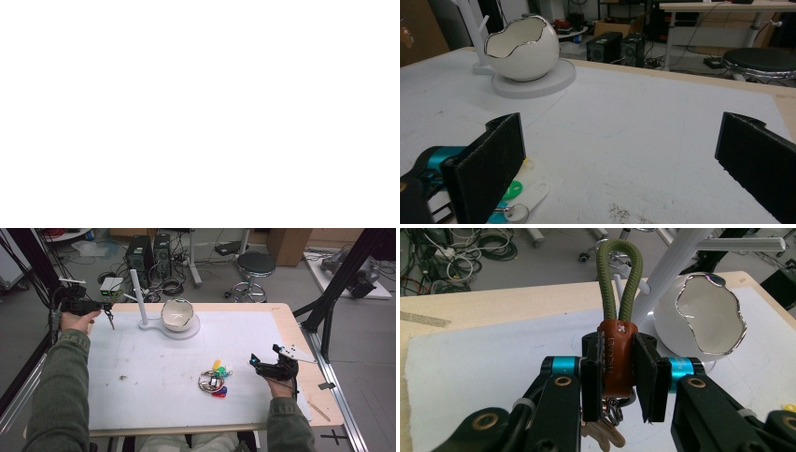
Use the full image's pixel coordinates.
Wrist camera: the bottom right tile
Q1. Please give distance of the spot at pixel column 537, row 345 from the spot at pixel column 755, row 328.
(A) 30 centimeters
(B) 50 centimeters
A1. B

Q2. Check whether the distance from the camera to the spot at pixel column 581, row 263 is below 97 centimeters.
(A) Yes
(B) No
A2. B

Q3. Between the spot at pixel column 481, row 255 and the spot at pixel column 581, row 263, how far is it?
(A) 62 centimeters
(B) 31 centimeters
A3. A

